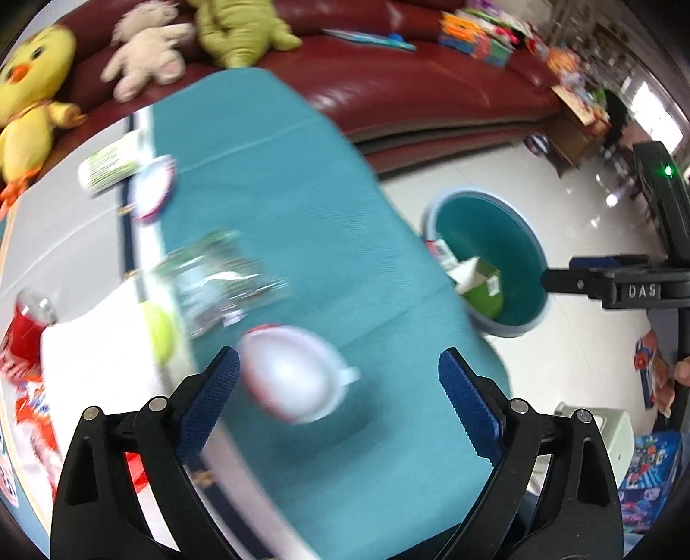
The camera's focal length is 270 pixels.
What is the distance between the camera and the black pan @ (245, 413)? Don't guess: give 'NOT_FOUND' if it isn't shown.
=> NOT_FOUND
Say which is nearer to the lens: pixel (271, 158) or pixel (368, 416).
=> pixel (368, 416)
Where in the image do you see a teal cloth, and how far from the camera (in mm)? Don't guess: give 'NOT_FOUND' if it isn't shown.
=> (280, 194), 237 mm
